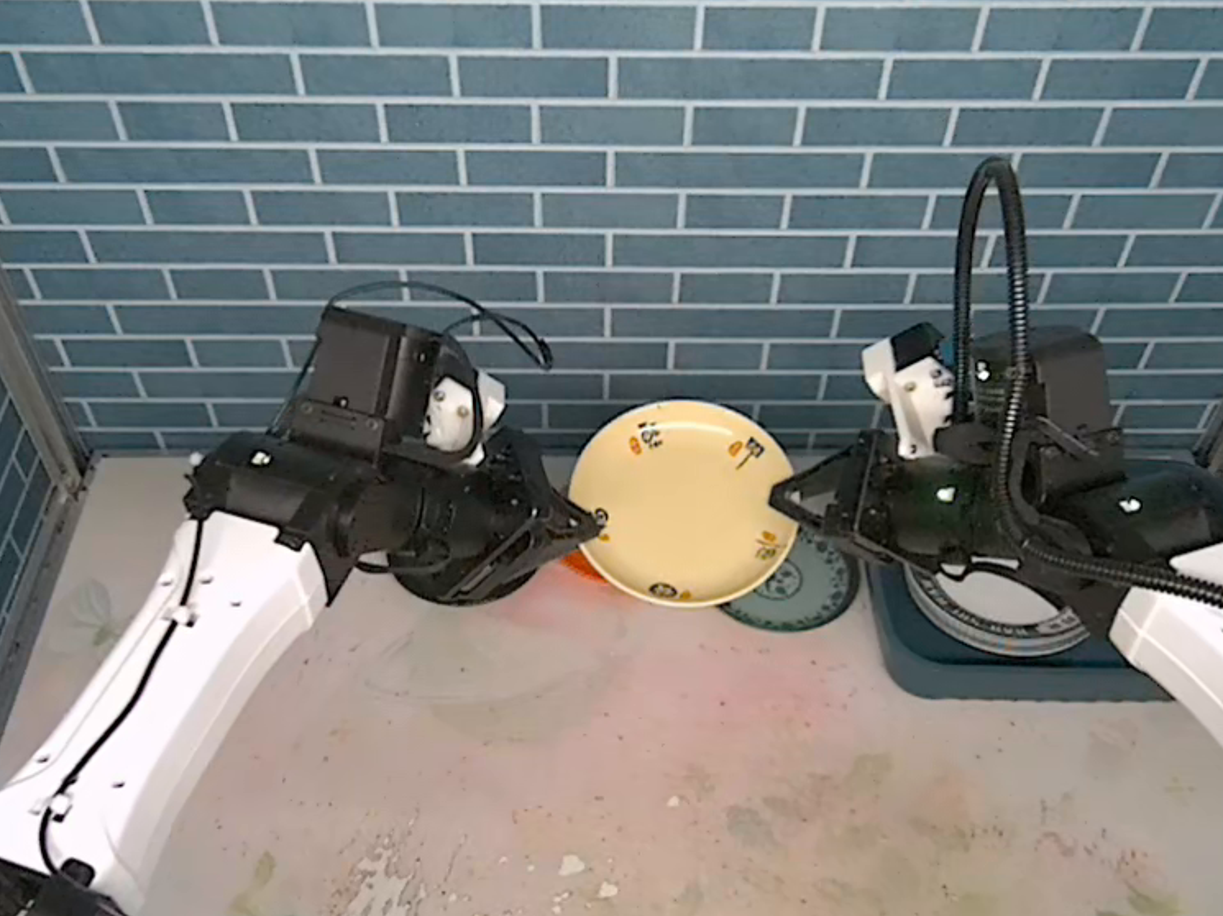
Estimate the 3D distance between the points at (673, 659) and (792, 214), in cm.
40.9
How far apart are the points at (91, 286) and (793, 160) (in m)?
0.66
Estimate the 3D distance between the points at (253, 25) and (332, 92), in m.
0.07
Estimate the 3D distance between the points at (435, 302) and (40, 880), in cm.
78.4
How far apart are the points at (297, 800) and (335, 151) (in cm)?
54.5
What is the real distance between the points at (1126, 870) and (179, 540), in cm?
77.3
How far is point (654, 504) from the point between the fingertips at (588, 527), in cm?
4.7
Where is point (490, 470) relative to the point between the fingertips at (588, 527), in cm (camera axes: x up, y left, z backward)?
3.2, 5.8, 7.7
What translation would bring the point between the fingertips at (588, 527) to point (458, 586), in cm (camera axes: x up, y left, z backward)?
-3.8, 7.9, 5.7
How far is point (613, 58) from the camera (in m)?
0.96
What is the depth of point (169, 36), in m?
0.95
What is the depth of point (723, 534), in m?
0.81
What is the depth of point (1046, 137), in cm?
100.9
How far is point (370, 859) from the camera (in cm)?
96.2
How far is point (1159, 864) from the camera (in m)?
0.96
